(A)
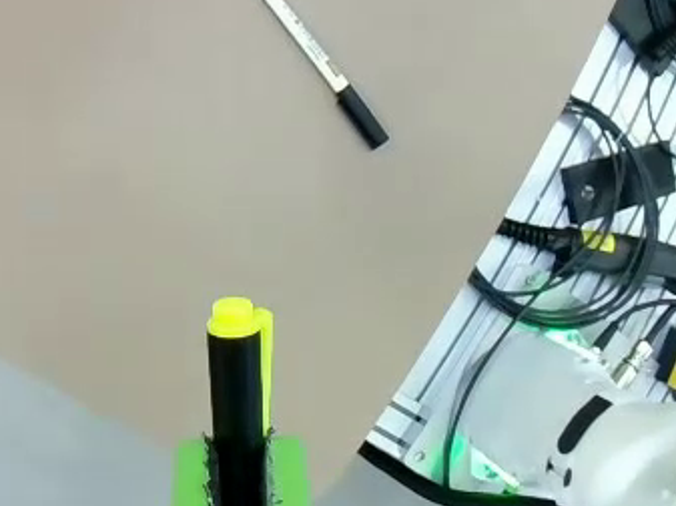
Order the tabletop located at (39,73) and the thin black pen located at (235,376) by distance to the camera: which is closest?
the thin black pen
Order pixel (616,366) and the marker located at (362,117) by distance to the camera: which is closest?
The marker located at (362,117) is closer to the camera.
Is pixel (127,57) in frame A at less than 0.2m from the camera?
no
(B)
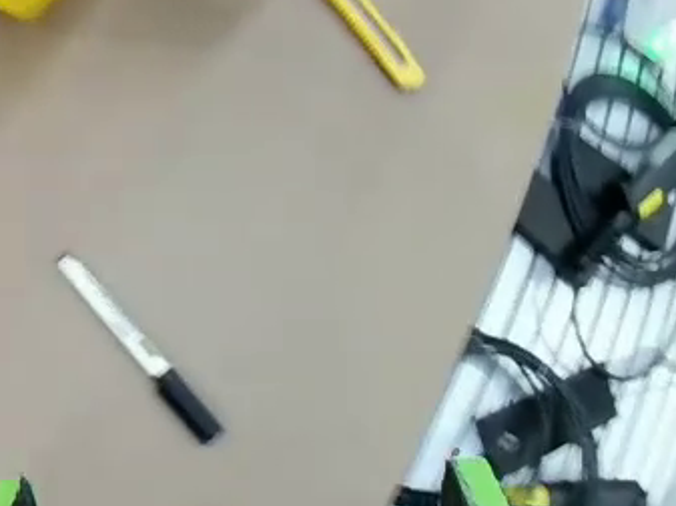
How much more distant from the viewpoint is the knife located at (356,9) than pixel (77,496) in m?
Looks like 0.123m.
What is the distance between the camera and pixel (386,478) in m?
The depth is 0.438m.
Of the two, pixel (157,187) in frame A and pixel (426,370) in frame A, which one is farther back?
The more distant is pixel (426,370) in frame A.
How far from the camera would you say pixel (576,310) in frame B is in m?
Close to 0.683m.
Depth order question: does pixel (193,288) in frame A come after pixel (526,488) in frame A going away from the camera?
no
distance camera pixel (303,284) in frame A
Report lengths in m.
Roughly 0.534m from the viewpoint.
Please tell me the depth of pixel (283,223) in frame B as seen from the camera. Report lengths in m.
Roughly 0.451m from the viewpoint.
